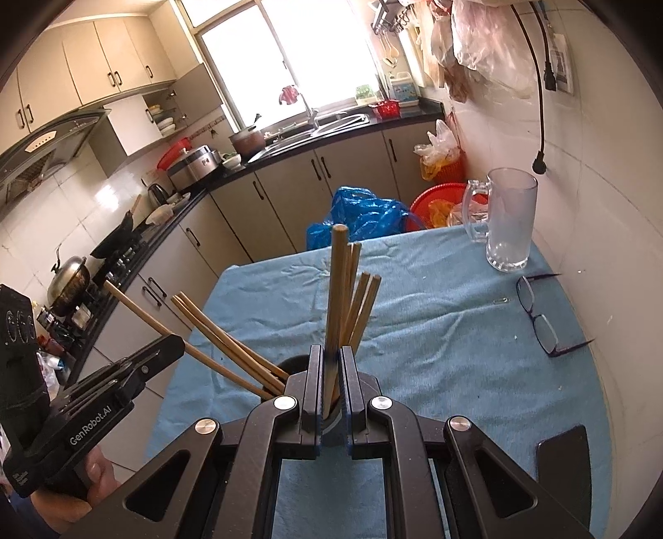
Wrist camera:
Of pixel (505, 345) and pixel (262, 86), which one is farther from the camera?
Pixel (262, 86)
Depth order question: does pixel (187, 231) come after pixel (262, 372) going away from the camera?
Yes
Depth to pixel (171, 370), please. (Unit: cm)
98 cm
